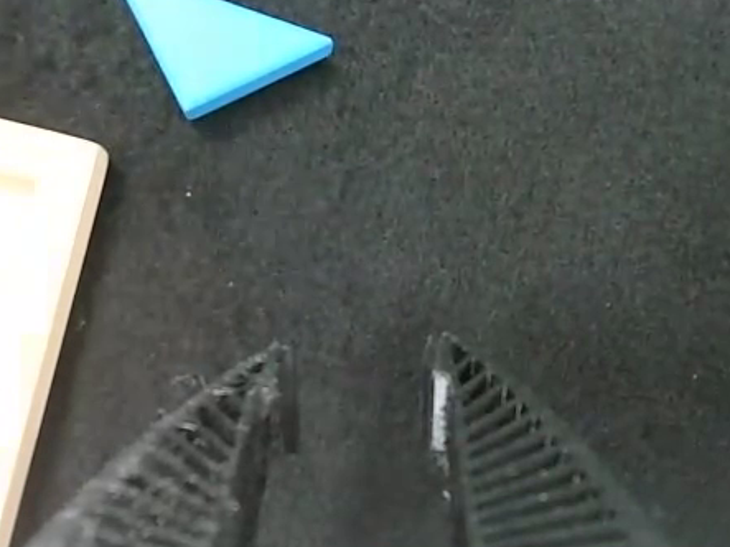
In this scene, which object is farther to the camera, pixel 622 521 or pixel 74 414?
pixel 74 414

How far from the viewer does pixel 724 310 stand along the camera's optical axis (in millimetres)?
168

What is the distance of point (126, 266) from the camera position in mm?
155

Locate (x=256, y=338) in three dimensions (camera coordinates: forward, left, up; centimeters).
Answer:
(15.6, 2.3, -1.4)

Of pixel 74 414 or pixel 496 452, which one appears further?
pixel 74 414

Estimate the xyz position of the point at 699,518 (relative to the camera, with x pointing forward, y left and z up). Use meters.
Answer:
(0.162, -0.072, -0.052)

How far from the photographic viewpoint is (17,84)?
0.156 m

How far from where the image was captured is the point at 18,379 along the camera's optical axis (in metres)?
0.147

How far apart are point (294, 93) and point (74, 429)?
84mm

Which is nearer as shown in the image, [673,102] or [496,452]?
[496,452]

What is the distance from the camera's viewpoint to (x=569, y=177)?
167 millimetres

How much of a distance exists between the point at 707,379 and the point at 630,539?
0.089 meters

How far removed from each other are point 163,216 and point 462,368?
0.072 m

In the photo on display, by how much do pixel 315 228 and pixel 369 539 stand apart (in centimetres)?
6.6

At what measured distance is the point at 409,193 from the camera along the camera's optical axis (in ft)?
0.534

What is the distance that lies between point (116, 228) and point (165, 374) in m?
0.032

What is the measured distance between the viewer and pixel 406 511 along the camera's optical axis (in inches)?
6.14

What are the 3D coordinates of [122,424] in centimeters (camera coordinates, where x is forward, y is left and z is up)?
(15.2, 4.9, -3.1)

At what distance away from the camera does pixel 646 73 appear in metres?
0.172

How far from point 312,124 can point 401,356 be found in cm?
5.4

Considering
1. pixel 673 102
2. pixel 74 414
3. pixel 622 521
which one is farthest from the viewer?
pixel 673 102

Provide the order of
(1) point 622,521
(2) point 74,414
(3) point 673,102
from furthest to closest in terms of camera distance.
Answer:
(3) point 673,102 > (2) point 74,414 > (1) point 622,521

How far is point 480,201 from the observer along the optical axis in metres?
0.164
